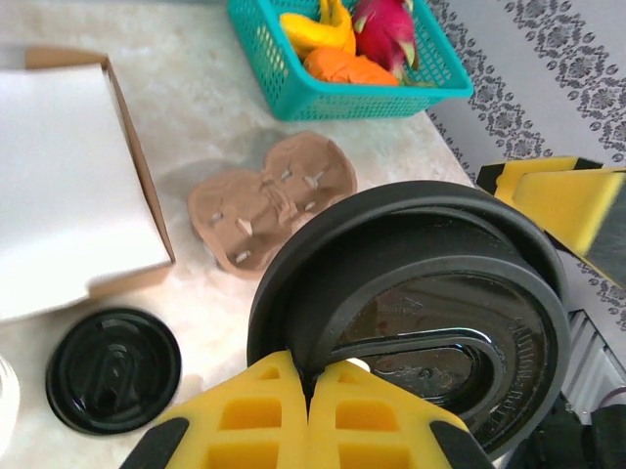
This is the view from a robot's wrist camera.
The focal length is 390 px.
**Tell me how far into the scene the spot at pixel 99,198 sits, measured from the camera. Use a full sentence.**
The camera sees the spot at pixel 99,198 at a depth of 30.5 centimeters.

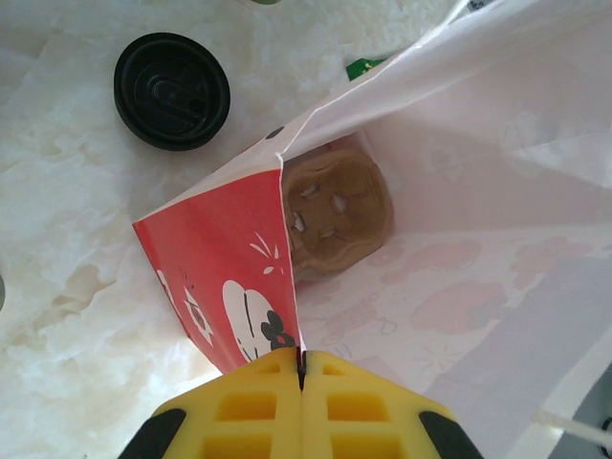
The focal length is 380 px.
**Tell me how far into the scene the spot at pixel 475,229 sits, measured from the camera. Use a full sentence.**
The camera sees the spot at pixel 475,229 at a depth of 26.8 centimeters.

